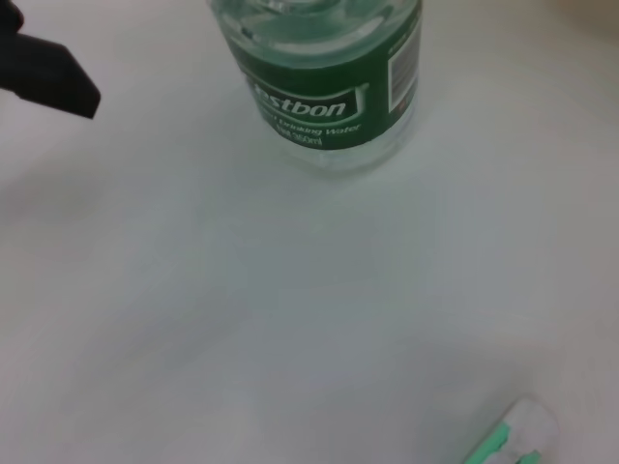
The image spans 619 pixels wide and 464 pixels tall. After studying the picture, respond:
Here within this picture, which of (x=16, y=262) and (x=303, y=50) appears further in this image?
(x=16, y=262)

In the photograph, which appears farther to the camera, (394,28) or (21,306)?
(21,306)

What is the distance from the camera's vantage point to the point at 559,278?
20.7 centimetres

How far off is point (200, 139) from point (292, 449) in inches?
4.91

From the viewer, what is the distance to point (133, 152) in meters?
0.242

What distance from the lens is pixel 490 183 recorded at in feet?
0.721

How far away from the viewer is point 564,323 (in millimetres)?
203

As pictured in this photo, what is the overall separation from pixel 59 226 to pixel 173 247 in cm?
4.9

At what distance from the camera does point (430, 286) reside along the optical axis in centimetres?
21.2

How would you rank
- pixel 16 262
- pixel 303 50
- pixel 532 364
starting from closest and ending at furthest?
pixel 303 50
pixel 532 364
pixel 16 262

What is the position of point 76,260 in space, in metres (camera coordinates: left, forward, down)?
(0.094, 0.232, 0.011)

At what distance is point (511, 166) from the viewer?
22.1 centimetres

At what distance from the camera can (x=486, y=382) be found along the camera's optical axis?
201 millimetres

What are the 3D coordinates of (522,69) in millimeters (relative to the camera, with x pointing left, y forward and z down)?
(-81, 231, -64)

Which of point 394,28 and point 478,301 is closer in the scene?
point 394,28

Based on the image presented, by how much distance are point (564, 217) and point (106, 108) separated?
0.187m

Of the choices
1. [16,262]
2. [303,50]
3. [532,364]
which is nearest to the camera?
[303,50]

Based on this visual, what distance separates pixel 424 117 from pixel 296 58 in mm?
95

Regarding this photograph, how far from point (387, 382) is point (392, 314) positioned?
0.078 feet

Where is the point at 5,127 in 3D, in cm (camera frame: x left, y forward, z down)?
(13.3, 25.3, -4.5)

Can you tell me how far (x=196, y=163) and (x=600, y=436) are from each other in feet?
0.574

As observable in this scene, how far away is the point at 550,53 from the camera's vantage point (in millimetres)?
231

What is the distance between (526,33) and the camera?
0.235 metres
